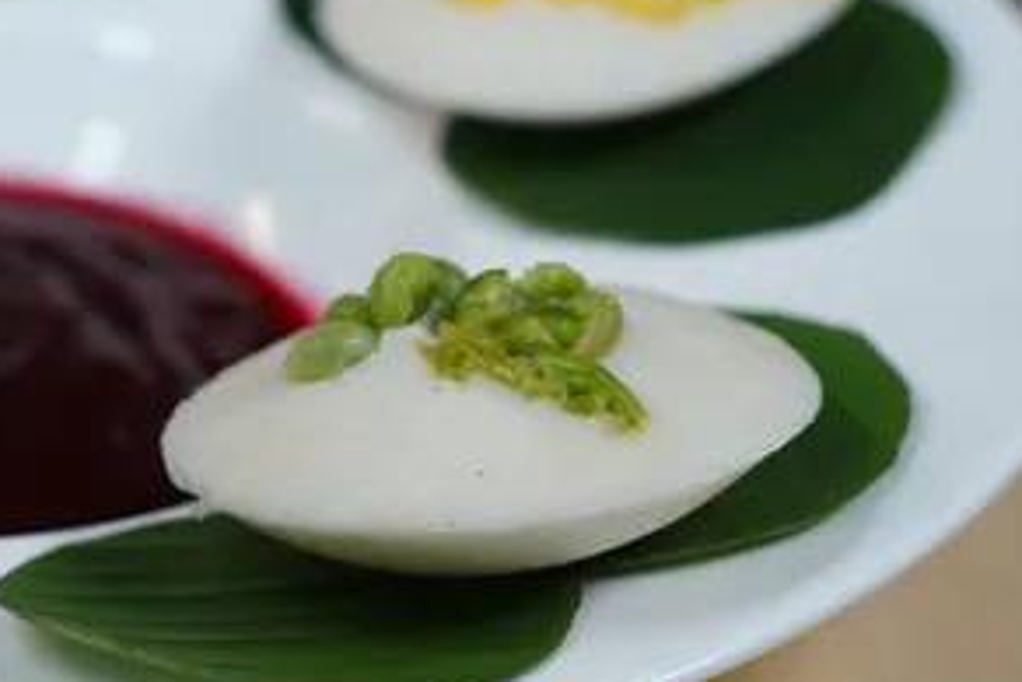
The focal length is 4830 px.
> Distance of the idli with green pistachio topping near (491, 421) from the lens?
20.3 in
> Distance of pixel (747, 208) from the lens?
24.1 in
> Distance of the chopped pistachio topping near (484, 334) from the lens?
20.6 in
> Distance of pixel (593, 85) from the lens?
24.4 in
> Distance of pixel (512, 491) from the lens?
20.0 in
> Distance of pixel (957, 138) from the lens?
24.3 in
> how far is the idli with green pistachio topping near (491, 421) from the chopped pistachio topping near (484, 334) in real life
0.5 in
